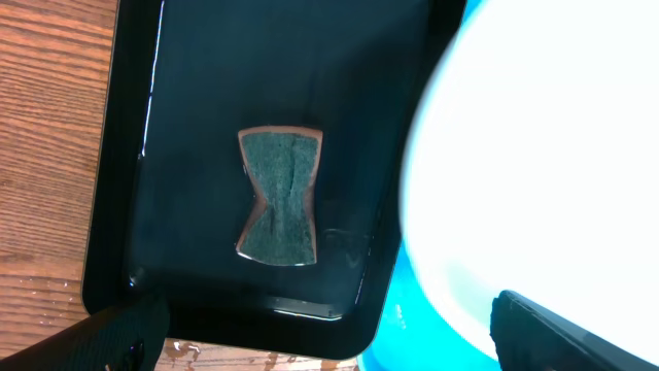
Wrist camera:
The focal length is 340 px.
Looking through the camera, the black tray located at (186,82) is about 22 centimetres away.
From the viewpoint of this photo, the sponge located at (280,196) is 22 centimetres away.
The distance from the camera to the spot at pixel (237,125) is 23 centimetres.
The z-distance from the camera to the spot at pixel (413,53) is 23 centimetres.
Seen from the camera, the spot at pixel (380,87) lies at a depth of 23 centimetres.
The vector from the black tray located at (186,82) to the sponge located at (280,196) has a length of 10 centimetres.
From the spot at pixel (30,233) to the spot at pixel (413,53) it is 29 centimetres.
